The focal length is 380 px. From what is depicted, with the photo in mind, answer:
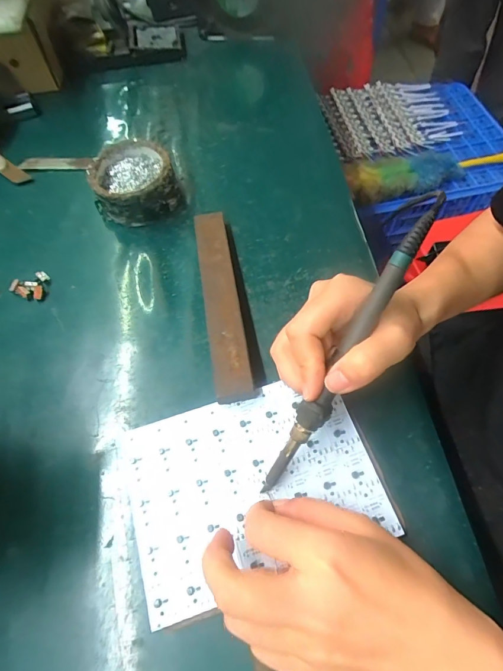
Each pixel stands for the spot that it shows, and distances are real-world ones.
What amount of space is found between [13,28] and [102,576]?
56.0cm

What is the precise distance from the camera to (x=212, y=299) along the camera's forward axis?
1.086 feet

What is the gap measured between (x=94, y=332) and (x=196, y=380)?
107 millimetres

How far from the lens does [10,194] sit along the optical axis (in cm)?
43.1

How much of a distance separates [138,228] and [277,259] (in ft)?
0.493

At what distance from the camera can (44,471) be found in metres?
0.294

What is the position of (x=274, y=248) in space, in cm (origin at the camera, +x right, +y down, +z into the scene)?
(2.3, -8.6, 38.0)

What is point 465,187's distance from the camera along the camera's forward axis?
2.879ft

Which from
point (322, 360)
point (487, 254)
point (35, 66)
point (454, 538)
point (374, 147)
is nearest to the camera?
point (322, 360)

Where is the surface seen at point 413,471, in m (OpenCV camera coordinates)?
(0.118, 0.098, 0.278)

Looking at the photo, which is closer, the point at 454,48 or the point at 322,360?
the point at 322,360

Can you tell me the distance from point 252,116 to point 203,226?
0.214 m

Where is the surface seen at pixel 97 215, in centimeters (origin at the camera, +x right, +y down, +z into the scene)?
(-16.5, -12.9, 41.1)

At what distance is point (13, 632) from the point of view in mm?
247

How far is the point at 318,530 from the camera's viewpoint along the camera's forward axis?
0.196m

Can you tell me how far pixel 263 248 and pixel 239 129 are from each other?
191 mm

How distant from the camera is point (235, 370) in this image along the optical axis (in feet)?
0.962

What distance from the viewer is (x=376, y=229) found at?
0.911m

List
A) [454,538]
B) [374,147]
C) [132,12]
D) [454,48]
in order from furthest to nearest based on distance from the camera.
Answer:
1. [454,48]
2. [374,147]
3. [132,12]
4. [454,538]

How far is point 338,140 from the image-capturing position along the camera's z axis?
0.928m

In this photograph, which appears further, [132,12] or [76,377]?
[132,12]

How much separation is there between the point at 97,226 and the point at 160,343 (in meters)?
0.164

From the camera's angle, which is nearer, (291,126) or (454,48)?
(291,126)
